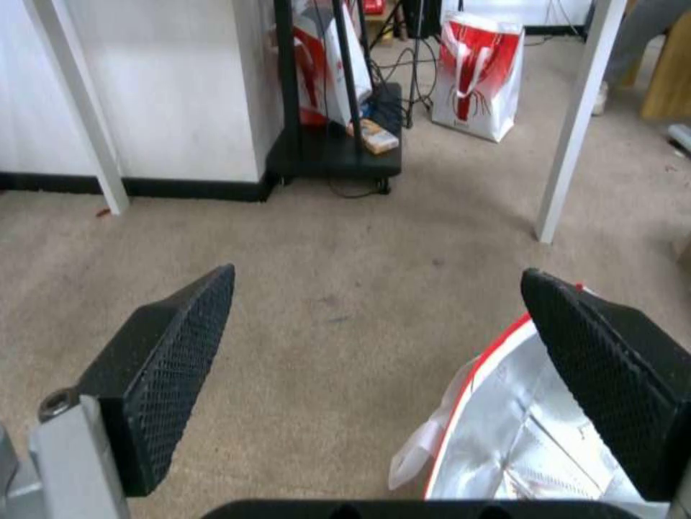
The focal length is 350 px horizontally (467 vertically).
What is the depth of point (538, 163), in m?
1.20
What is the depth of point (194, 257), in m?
0.88
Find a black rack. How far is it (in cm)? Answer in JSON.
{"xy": [306, 150], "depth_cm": 110.7}
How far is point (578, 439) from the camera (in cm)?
39.2
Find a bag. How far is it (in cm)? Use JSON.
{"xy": [481, 51], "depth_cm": 122.4}
